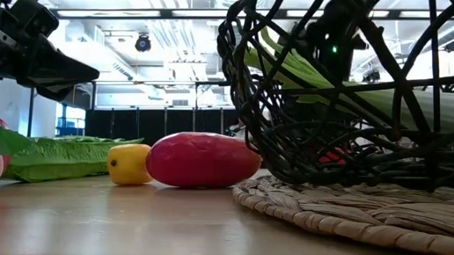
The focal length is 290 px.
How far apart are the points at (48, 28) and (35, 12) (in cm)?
3.6
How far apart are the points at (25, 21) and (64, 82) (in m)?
0.093
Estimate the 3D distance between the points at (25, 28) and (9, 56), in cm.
5.6
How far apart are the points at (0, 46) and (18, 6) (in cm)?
8.4
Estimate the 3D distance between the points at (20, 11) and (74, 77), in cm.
11.2
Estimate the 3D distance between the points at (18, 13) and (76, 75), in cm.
11.0
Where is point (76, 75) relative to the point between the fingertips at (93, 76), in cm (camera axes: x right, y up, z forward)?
-1.7, 0.1, -1.0
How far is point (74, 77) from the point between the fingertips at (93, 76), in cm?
2.3
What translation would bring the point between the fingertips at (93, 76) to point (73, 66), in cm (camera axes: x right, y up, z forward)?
-2.2, 1.2, -1.0
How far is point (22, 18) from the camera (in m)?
0.377
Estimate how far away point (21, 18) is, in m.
0.377
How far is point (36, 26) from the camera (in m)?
0.395
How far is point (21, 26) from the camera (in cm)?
37.5
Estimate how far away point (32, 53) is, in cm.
35.6
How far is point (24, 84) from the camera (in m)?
0.399
